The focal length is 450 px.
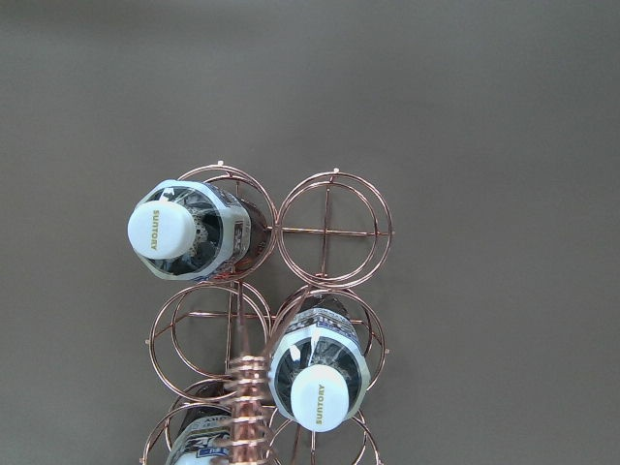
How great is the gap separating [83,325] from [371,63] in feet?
1.26

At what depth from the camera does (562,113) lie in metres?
0.45

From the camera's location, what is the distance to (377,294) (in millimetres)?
449

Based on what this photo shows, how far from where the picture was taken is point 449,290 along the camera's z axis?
17.73 inches

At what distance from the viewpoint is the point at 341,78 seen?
44.8 cm

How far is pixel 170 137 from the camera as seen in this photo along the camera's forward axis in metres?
0.44

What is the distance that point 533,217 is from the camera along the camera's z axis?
1.484 feet

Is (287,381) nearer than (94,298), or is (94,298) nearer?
(287,381)

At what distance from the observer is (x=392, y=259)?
1.475ft

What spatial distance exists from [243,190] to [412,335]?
221 mm

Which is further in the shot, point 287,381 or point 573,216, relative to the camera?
point 573,216

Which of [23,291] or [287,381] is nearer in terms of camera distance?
[287,381]

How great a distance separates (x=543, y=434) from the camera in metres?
0.45

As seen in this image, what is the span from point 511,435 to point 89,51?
1.860 ft

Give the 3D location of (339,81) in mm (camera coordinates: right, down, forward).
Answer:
(29, -153, 448)

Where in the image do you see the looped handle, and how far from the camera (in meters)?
[247,387], 0.290 meters

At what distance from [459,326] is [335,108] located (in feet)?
0.82

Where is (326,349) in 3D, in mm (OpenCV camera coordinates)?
(10, 67, 266)

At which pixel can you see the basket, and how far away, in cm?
(335, 231), 44.6 cm
